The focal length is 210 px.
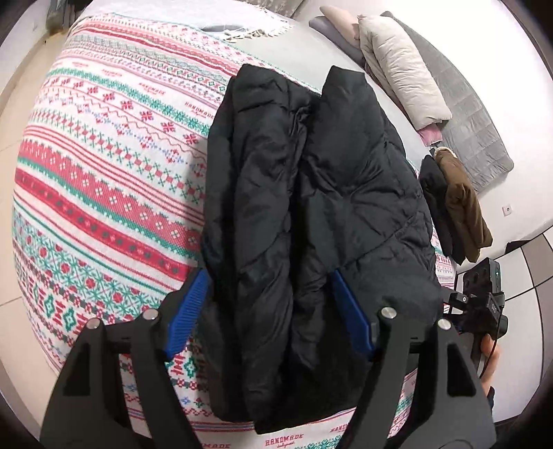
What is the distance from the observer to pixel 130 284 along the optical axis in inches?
4.63

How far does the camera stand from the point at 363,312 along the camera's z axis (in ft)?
0.27

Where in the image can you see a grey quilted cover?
[467,114]

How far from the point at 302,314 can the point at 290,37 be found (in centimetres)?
93.6

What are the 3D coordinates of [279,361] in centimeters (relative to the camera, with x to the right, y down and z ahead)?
(0.6, 7.9, 9.8)

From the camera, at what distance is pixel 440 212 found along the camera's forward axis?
1.593 feet

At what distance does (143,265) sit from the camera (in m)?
0.13

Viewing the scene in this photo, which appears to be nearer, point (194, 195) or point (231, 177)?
point (231, 177)

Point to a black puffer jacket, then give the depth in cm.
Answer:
[311,207], 12.7 cm

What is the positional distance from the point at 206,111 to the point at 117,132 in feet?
0.35

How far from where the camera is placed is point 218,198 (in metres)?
0.13

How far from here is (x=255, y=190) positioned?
115 millimetres

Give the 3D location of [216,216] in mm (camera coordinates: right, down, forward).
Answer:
(-31, -2, 124)

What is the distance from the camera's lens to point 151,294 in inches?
4.84

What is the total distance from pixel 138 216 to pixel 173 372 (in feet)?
0.38

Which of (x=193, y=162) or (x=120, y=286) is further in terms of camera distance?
(x=193, y=162)

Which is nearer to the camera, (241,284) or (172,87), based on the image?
(241,284)

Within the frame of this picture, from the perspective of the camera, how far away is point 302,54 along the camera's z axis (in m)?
0.55

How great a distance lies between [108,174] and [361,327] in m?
0.20
